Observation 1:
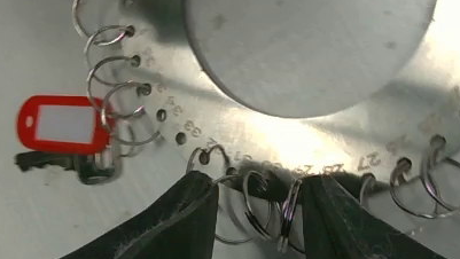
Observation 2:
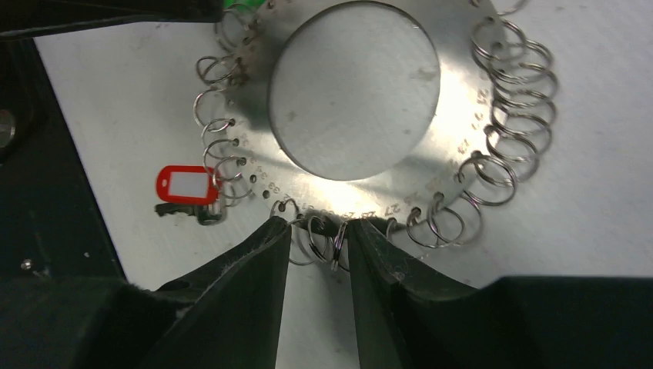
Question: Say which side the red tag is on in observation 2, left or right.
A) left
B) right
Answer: A)

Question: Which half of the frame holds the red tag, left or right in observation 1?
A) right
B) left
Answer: B)

